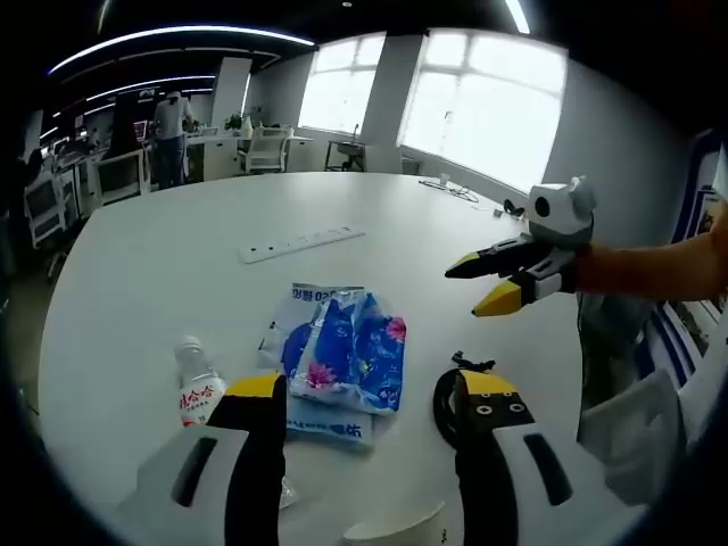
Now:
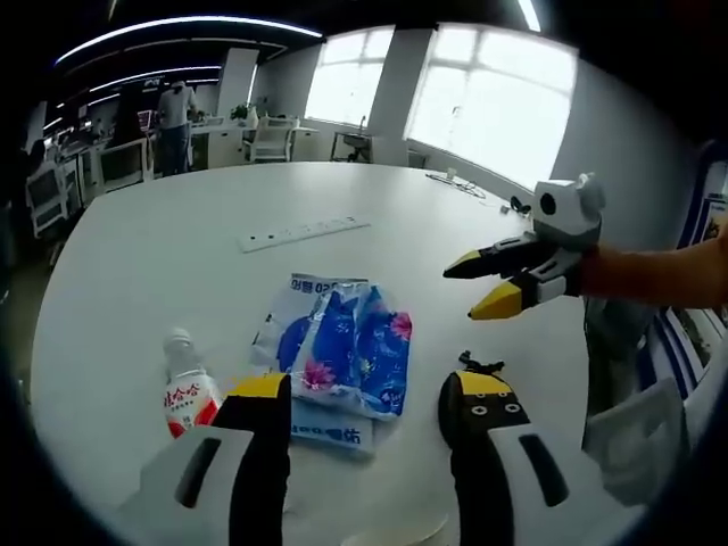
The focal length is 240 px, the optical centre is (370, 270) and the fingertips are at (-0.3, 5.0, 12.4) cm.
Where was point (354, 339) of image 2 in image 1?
[352, 342]
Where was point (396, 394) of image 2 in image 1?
[393, 391]
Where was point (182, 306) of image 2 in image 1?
[189, 316]
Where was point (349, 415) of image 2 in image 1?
[350, 411]
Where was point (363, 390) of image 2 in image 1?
[362, 388]
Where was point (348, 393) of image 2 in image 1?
[348, 390]
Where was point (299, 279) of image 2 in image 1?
[300, 288]
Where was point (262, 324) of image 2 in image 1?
[266, 331]
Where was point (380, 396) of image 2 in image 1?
[378, 393]
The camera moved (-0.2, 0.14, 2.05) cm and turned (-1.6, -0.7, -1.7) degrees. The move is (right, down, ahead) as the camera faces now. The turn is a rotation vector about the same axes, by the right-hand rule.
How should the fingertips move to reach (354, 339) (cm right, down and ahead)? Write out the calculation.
Same point in image 1: (352, 342)
Lens distortion: small
Without the rotation = (352, 342) rotated by (1.6, 0.7, 1.7) degrees = (353, 334)
Disparity in y = 334 − 339 = -5 px, too small to triangulate
Depth by eye ≈ 21.3 cm
Right of the camera ≈ -1.5 cm
Down from the camera ≈ 6.3 cm
Offset = (right, down, depth) − fingertips = (-1.5, 6.3, 21.3) − (-0.3, 5.0, 12.4) = (-1.2, 1.3, 8.9) cm
Between the fingers? no
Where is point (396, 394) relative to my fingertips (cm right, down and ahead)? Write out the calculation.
Same point in image 1: (393, 391)
Lens distortion: small
Without the rotation = (393, 391) rotated by (1.6, 0.7, 1.7) degrees = (392, 384)
Disparity in y = 384 − 394 = -10 px
Pixels from centre = 384 − 270 = 114 px
Depth = (focal length × move down − pixels from centre × move ahead) ÷ disparity = (240 × 0.14 − 114 × 2.05) ÷ (-10) = (33.6 − 233.7) ÷ (-10) = -200.1 ÷ (-10) = 20.0 cm
Right of the camera ≈ 2.4 cm
Down from the camera ≈ 11.4 cm
Offset = (right, down, depth) − fingertips = (2.4, 11.4, 20.0) − (-0.3, 5.0, 12.4) = (2.7, 6.4, 7.6) cm
Between the fingers? no
